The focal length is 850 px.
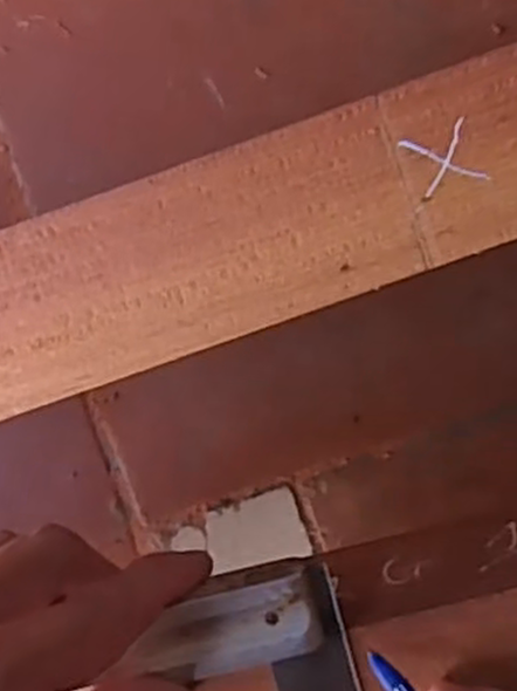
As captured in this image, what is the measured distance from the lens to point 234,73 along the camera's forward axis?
0.34 m

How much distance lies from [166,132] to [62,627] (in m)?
0.20

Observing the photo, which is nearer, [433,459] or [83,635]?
[83,635]

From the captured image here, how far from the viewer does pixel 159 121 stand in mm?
349

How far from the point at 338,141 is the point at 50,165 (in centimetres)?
15.9

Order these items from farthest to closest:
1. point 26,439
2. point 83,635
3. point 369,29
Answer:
point 26,439 → point 369,29 → point 83,635

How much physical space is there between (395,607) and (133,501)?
14.4 cm

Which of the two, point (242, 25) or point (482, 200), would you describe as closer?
point (482, 200)

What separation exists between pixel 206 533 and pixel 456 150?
0.699ft

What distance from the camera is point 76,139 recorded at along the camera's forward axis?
13.87 inches

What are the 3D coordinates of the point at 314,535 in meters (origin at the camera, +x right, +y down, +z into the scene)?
(0.024, 0.081, 0.382)

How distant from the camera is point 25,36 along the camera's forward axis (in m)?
0.34

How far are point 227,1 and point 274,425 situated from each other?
181 mm

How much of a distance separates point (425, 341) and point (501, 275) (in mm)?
42

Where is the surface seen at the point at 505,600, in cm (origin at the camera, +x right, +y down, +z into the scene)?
(7.6, 7.7, 27.2)

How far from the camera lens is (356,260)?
25.0 cm

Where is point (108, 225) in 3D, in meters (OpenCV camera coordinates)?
(-0.045, -0.036, 0.252)

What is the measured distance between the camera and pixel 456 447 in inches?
14.64

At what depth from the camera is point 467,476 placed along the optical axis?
374mm

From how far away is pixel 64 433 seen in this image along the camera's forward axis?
375 millimetres

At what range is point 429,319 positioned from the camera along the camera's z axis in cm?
35.9

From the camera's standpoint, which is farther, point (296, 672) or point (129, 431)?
point (129, 431)

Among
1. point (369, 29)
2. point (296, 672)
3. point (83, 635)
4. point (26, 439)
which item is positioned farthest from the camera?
point (26, 439)
